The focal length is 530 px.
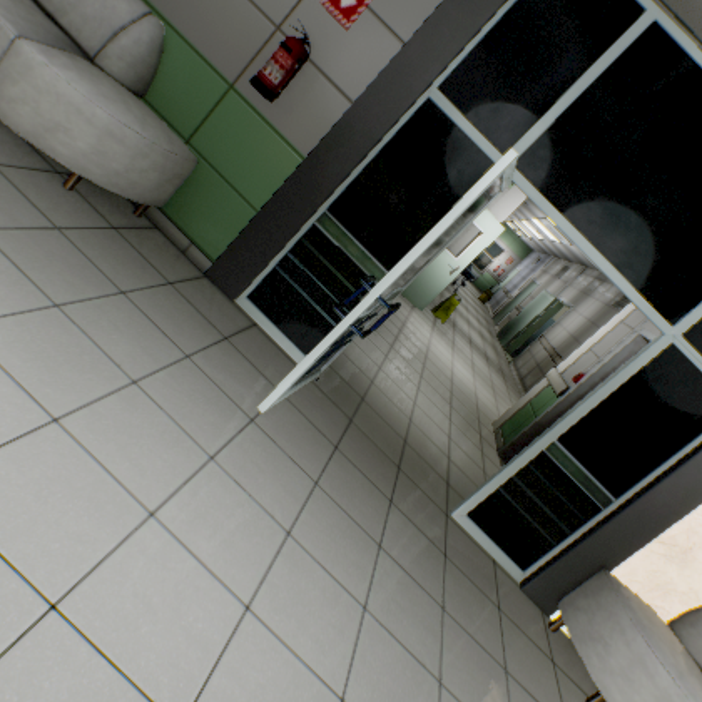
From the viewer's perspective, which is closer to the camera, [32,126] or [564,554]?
[32,126]

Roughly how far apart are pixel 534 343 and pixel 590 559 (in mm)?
10073

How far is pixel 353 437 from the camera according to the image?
3817 mm

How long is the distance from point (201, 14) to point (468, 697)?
4.38 meters

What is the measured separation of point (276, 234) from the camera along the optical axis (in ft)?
12.5

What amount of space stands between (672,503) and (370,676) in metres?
2.55

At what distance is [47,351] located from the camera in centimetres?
228

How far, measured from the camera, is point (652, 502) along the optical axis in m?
3.67

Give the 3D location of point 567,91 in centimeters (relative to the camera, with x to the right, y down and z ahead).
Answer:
(139, -166, 325)

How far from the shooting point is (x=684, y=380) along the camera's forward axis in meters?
3.54

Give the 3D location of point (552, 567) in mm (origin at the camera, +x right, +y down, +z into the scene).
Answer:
(1475, 1566, 3919)

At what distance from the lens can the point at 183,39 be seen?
144 inches

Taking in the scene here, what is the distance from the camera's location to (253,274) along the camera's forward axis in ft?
12.8

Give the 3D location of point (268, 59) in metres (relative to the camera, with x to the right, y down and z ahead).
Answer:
(-0.56, -1.99, 3.57)

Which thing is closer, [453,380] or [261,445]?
[261,445]

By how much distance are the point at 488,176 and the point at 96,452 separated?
7.00 ft

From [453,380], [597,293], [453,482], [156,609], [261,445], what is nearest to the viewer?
[156,609]

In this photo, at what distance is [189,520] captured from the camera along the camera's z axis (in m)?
2.19

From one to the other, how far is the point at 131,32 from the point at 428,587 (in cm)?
394

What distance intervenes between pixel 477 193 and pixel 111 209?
2.46 metres

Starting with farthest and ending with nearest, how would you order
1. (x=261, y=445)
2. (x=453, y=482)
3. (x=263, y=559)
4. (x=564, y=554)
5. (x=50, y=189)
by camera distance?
(x=453, y=482) > (x=564, y=554) > (x=50, y=189) > (x=261, y=445) > (x=263, y=559)

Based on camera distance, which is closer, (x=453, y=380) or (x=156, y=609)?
(x=156, y=609)

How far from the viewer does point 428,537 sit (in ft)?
11.7
